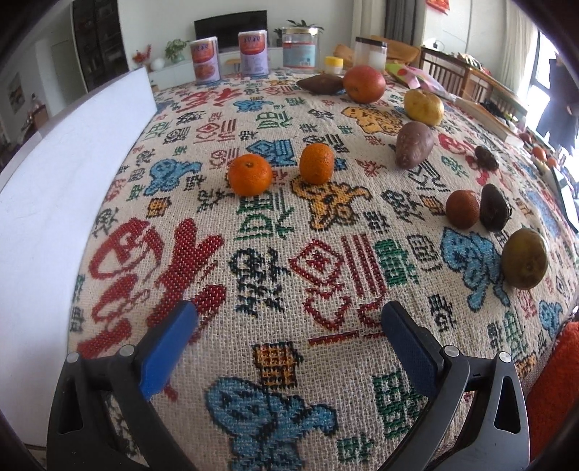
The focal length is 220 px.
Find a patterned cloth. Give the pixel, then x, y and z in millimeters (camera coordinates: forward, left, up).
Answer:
(253, 232), at (145, 21, 5)

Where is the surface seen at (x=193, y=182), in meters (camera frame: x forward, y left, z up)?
(0.179, 0.081, 0.049)

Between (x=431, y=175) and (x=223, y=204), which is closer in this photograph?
(x=223, y=204)

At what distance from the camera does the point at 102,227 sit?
0.494 feet

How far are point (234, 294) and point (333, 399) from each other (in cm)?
7.7

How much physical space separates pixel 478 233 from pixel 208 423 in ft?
0.78

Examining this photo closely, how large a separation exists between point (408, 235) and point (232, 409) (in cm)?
15.2

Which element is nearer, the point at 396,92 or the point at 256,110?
the point at 256,110

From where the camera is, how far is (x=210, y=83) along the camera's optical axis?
401mm

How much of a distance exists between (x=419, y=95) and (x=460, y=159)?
0.12 metres

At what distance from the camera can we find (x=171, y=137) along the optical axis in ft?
0.79

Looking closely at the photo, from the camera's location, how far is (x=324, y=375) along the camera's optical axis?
0.09 metres

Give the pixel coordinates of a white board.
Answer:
(72, 163)

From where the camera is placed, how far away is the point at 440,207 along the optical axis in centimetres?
15.9

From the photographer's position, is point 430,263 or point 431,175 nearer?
point 430,263

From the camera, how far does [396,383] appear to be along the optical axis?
86 millimetres

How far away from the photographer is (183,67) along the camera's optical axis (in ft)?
6.27

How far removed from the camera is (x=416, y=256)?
131mm

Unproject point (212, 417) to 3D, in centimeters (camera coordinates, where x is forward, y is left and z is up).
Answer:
(7.9, 3.6, -8.6)
